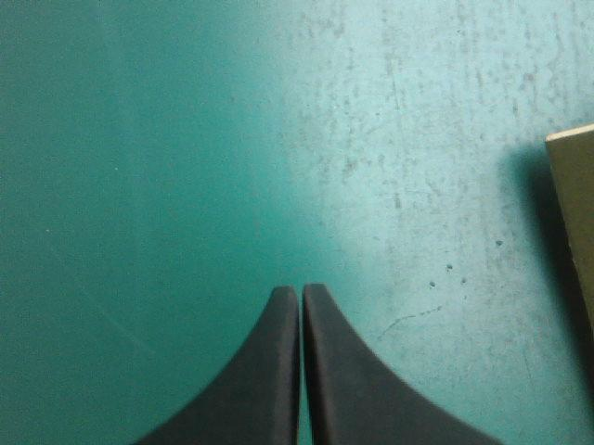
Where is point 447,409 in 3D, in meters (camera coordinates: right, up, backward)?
(0.084, -0.114, -0.252)

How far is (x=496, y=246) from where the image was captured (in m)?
0.256

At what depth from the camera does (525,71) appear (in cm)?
26.1

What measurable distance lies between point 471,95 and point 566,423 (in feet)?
0.612

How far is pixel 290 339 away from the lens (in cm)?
9.1

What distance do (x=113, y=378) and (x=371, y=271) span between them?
0.516ft

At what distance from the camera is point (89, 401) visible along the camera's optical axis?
260 millimetres

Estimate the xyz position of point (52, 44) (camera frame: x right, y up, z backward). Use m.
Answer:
(-0.142, 0.092, -0.273)

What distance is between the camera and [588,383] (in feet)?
0.819

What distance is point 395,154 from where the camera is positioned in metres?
0.262

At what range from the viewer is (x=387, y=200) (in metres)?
0.260

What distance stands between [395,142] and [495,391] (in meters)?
0.147

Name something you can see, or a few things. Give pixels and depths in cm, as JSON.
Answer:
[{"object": "box", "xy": [575, 205], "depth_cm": 23.6}]

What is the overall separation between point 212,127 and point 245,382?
20.9cm

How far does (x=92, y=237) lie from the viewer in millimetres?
266
